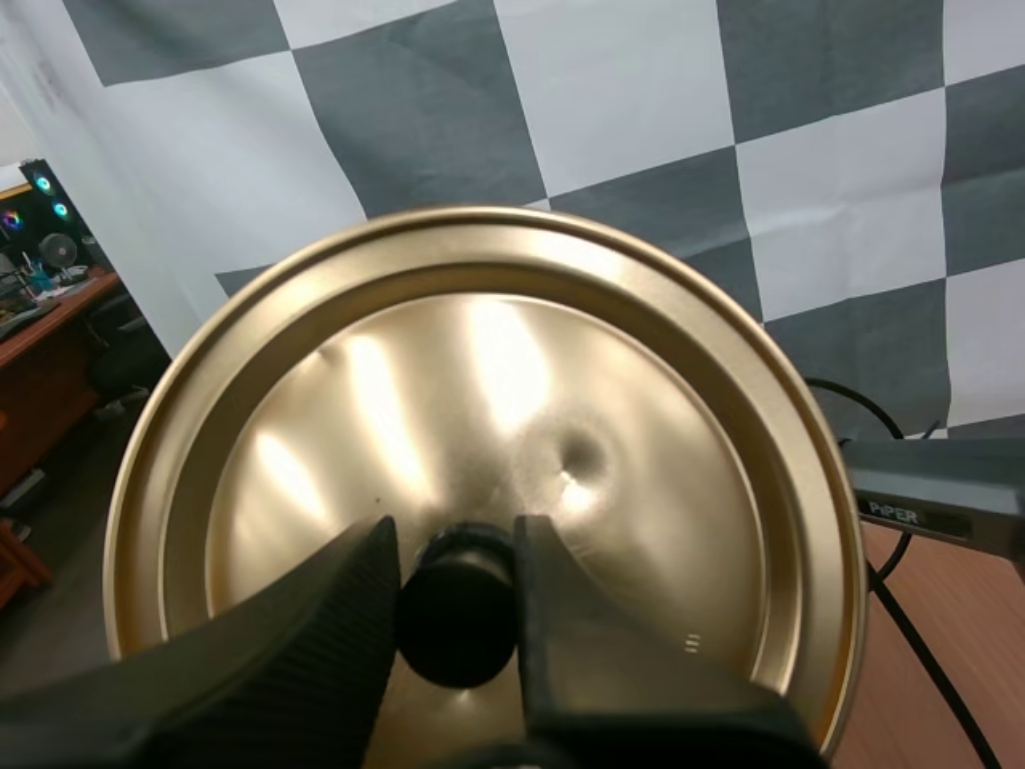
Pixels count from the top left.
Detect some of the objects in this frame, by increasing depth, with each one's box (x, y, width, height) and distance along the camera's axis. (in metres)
checkered board: [64, 0, 961, 436]; 0.507 m
wooden desk: [833, 525, 192, 244]; 0.524 m
wooden desk: [0, 274, 120, 221]; 2.844 m
black fan: [38, 232, 47, 52]; 3.125 m

